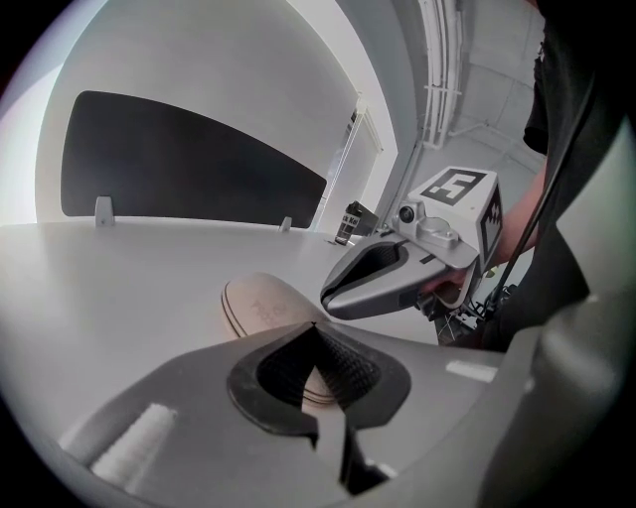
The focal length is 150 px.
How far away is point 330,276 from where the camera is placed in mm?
144

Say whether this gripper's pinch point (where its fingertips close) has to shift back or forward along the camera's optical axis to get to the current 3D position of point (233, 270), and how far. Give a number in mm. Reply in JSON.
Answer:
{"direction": "forward", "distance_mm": 125}

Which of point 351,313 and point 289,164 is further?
point 289,164

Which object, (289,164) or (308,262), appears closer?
(308,262)

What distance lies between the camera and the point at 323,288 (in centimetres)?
13.5

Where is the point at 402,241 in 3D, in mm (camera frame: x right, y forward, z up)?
(91, 143, 11)

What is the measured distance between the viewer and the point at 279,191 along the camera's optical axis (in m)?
0.476

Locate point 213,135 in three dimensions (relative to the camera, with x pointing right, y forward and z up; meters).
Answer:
(-0.227, 0.242, 0.259)

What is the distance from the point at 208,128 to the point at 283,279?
0.365 metres

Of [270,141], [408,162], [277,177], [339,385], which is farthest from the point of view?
[408,162]

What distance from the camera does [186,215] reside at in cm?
28.9

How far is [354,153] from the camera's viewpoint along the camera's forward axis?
1082mm

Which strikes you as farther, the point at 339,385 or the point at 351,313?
the point at 351,313

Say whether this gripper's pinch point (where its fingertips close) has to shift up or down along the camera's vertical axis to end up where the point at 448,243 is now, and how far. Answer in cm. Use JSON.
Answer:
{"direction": "up", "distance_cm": 6.1}

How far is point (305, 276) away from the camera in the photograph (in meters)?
0.315

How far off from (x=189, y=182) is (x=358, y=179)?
1.406m

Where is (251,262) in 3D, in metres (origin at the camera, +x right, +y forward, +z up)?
(-0.126, 0.281, -0.020)

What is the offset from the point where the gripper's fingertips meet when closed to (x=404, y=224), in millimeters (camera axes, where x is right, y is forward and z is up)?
(86, 33, 82)

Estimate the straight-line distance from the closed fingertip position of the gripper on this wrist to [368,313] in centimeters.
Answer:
3.6

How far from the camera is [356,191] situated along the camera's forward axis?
1452 millimetres

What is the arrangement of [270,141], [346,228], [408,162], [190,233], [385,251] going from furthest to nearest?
1. [408,162]
2. [346,228]
3. [270,141]
4. [190,233]
5. [385,251]

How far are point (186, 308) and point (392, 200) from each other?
2961 millimetres

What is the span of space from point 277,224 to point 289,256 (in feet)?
0.699

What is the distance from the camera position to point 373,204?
1.593 meters

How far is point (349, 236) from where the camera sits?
0.745 m

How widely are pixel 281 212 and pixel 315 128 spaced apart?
536mm

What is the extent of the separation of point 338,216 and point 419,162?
251.7 centimetres
